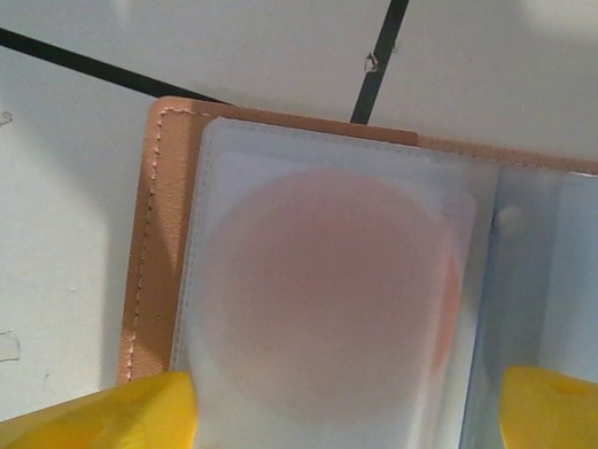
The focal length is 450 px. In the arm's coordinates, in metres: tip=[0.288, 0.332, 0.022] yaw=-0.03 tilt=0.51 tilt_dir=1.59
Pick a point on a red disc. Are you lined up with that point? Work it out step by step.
Red disc: pixel (324, 291)
Where the gripper would land: (345, 391)
Error right in the picture ≈ -0.005 m
Error up in the picture ≈ 0.021 m
Picture right, in the arm's axes = (cos(yaw), sin(yaw)) = (cos(-0.03), sin(-0.03)) = (1.000, -0.030)
Picture up, in the arm's axes = (-sin(yaw), cos(yaw)) = (0.030, 1.000)
Move = error right × picture right + error up × picture up = -0.005 × (1.000, -0.030) + 0.021 × (0.030, 1.000) = (-0.004, 0.021) m
Target = tip + move = (0.288, 0.332) + (-0.004, 0.021) = (0.284, 0.353) m
Distance to move = √((-0.004)² + 0.021²) = 0.021 m
Lined up (within 0.02 m)? 0.021 ≥ 0.02, so no
